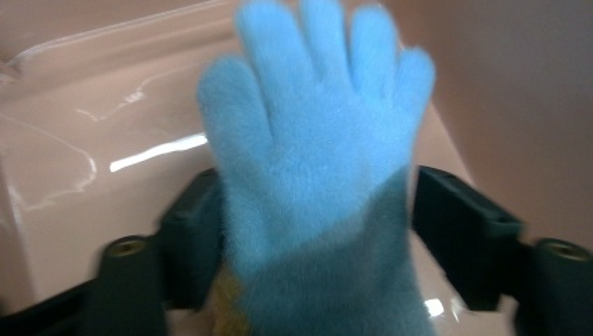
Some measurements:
Next, the distance between the surface at (x=133, y=224) and the surface at (x=301, y=95). Round it.
=> ~11 centimetres
Is the glove at (x=315, y=174) farther from the camera than the surface at (x=133, y=224), or is it the other way around?
=> the surface at (x=133, y=224)
How do the surface at (x=133, y=107) and the surface at (x=244, y=227) compare, which is closer to the camera?
=> the surface at (x=244, y=227)
the depth at the surface at (x=301, y=95)? Round it.
=> ~10 centimetres
Tell me the distance from the viewpoint to the surface at (x=368, y=240). Round it.
=> ~9 centimetres
Work out how far the surface at (x=244, y=227) is from the surface at (x=297, y=128). Round it.
=> ~3 centimetres
